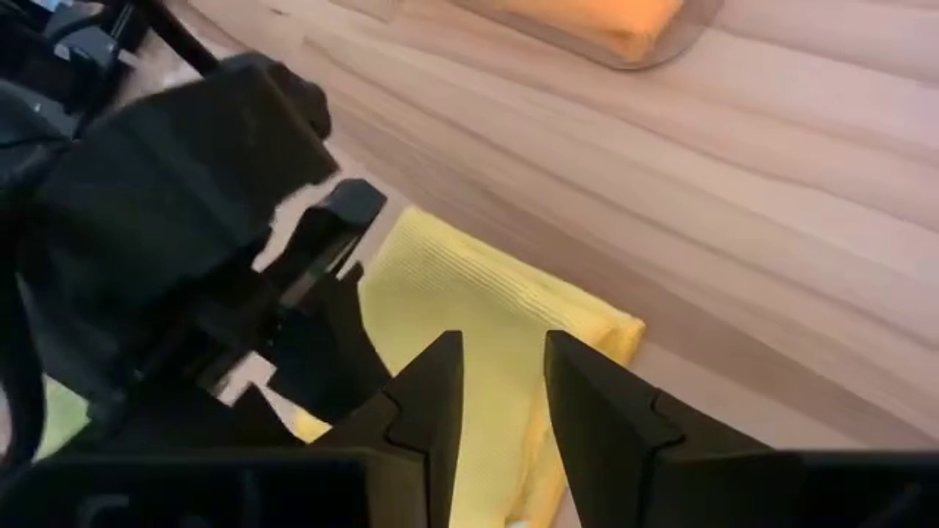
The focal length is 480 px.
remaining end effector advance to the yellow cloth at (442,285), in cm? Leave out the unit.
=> 13.9
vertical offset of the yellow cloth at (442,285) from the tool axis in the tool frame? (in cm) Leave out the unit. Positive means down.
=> 4.3
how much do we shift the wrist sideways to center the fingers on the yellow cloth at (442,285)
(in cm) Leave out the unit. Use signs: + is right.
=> -2.3
